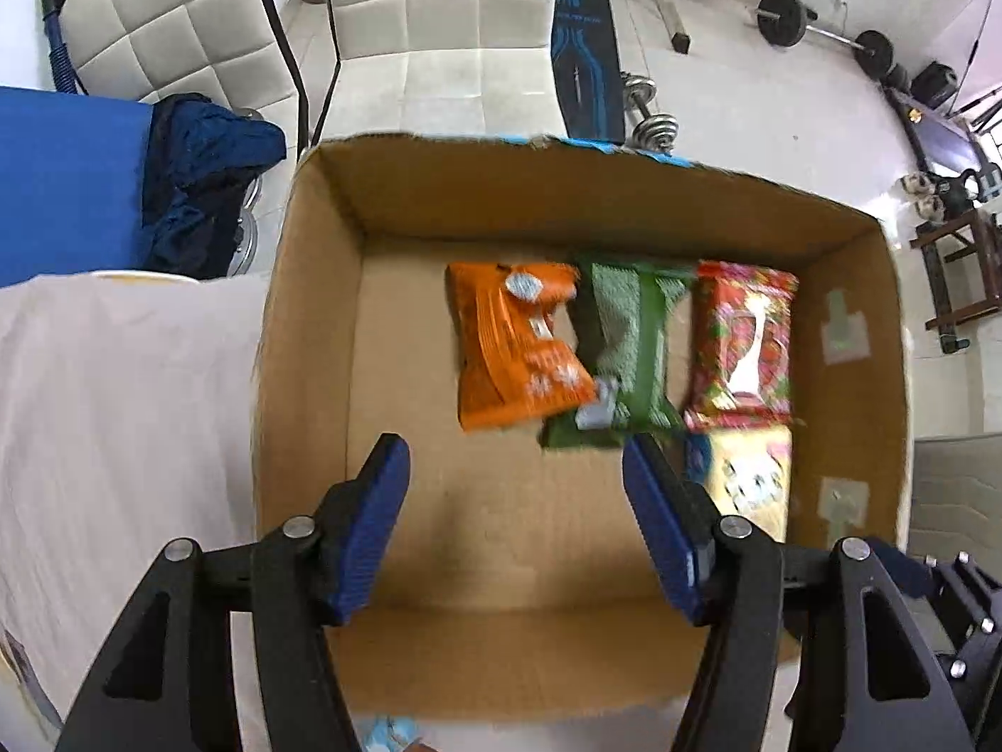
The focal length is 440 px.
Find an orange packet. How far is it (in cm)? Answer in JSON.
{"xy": [520, 373], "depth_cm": 23.0}
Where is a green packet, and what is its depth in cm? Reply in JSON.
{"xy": [623, 306], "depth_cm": 23.8}
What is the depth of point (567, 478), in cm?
25.4
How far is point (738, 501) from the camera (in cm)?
21.1
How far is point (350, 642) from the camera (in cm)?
17.3
